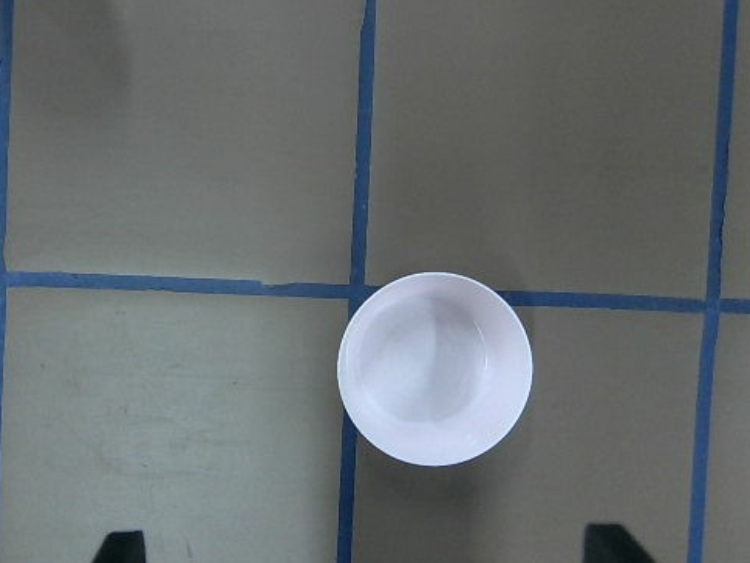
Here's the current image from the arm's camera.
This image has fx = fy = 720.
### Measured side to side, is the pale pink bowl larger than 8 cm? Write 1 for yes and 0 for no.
1

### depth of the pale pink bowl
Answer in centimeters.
Roughly 47.4 cm

